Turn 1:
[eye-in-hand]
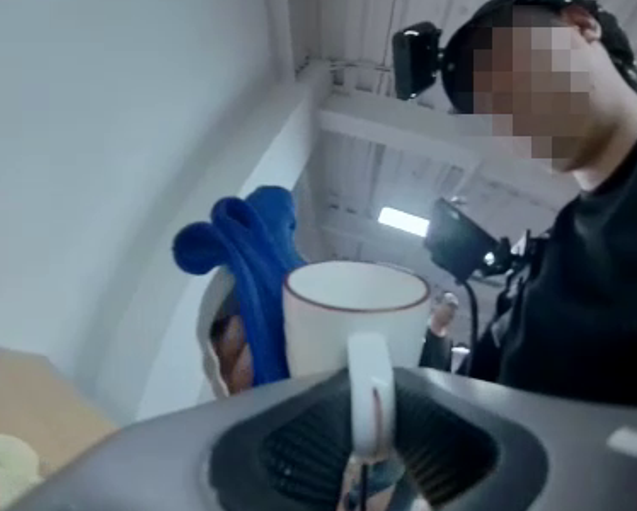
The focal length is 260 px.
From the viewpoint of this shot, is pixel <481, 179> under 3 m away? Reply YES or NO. YES.
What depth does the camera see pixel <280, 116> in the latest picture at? About 1.37 m.
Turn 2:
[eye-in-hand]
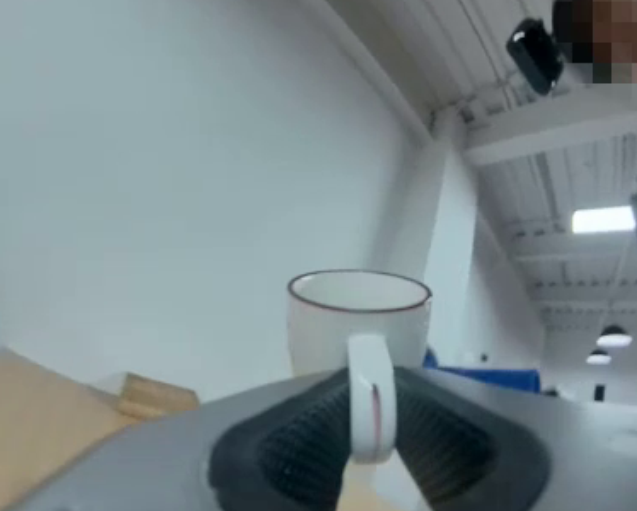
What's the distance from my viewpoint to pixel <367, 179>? About 1.27 m.
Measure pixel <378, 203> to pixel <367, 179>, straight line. About 0.15 m.
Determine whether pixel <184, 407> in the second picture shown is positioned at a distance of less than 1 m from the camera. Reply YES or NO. YES.
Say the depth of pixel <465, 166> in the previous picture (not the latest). About 1.63 m.
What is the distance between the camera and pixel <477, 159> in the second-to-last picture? About 1.53 m.
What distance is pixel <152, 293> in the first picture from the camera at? About 1.02 m.
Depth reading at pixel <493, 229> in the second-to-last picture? About 2.55 m.
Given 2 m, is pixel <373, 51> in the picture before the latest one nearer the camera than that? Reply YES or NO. YES.
